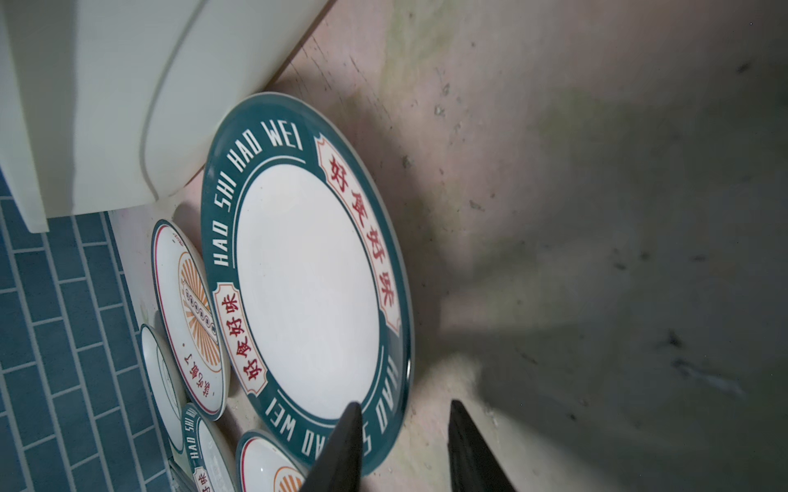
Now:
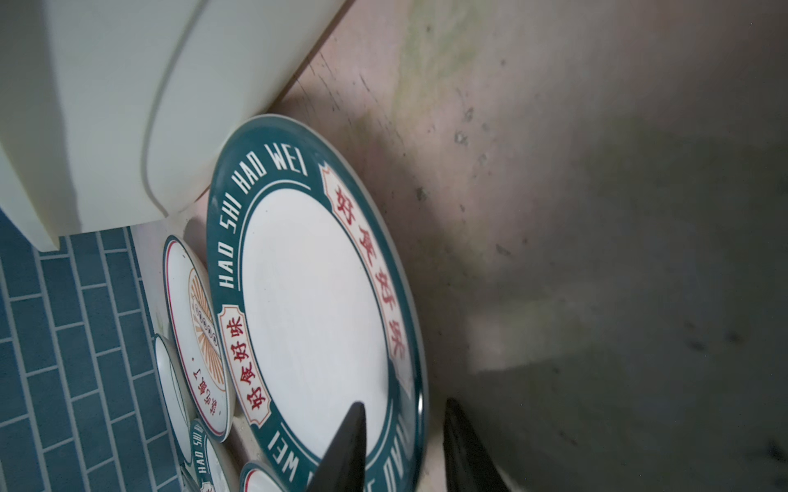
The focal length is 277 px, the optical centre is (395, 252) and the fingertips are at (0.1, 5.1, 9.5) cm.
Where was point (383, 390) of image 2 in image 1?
[374, 340]
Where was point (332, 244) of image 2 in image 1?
[327, 212]
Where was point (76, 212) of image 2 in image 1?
[71, 191]
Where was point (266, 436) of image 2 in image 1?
[264, 403]
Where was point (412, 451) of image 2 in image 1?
[400, 383]
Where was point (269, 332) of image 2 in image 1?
[265, 305]
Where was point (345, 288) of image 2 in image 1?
[340, 251]
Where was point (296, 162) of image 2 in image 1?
[292, 138]
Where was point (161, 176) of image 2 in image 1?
[157, 158]
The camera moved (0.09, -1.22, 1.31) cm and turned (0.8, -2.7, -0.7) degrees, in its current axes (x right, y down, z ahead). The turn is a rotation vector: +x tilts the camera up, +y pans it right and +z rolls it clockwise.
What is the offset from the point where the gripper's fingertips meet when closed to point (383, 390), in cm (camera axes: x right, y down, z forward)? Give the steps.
Match in image 1: (374, 340)
Lens distortion: small
Without the rotation = (374, 340) rotated by (-0.8, 2.7, 0.7) degrees = (386, 344)
Disparity in y = 344 − 390 = -46 px
Pixels from centre = 344 − 252 = 92 px
Depth = (focal length × move down − pixels from centre × move ahead) ÷ disparity = (277 × (-1.22) − 92 × 1.31) ÷ (-46) = (-337.94 − 120.52) ÷ (-46) = -458.46 ÷ (-46) = 10.0 cm
Right of the camera ≈ -0.5 cm
Down from the camera ≈ 4.6 cm
Offset = (right, down, depth) − fingertips = (-0.5, 4.6, 10.0) − (0.1, 5.1, 9.5) = (-0.6, -0.5, 0.5) cm
If I closed now, would that point be between the fingertips? maybe
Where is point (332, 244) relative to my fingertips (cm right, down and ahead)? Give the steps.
Match in image 1: (327, 212)
Lens distortion: small
Without the rotation = (327, 212) rotated by (-0.8, 2.7, 0.7) degrees = (341, 216)
Disparity in y = 216 − 244 = -28 px
Pixels from centre = 216 − 252 = -36 px
Depth = (focal length × move down − pixels from centre × move ahead) ÷ disparity = (277 × (-1.22) − (-36) × 1.31) ÷ (-28) = (-337.94 − (-47.16)) ÷ (-28) = -290.78 ÷ (-28) = 10.4 cm
Right of the camera = (x − centre x) × depth ÷ focal length = (332 − 395) × 10.4 ÷ 277 = -2.4 cm
Down from the camera = (y − centre y) × depth ÷ focal length = (244 − 252) × 10.4 ÷ 277 = -0.3 cm
Offset = (right, down, depth) − fingertips = (-2.4, -0.3, 10.4) − (0.1, 5.1, 9.5) = (-2.5, -5.4, 0.9) cm
If I closed now, would that point be between the fingertips? no
